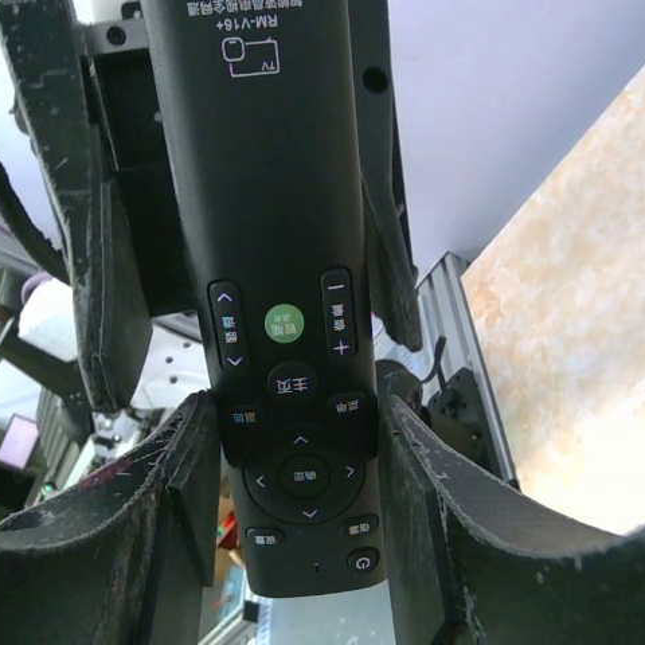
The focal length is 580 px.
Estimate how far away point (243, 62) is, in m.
0.105
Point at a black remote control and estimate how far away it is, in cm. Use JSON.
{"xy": [250, 54], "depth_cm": 10.4}
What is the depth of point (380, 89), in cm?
16.8
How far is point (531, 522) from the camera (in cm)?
7.2
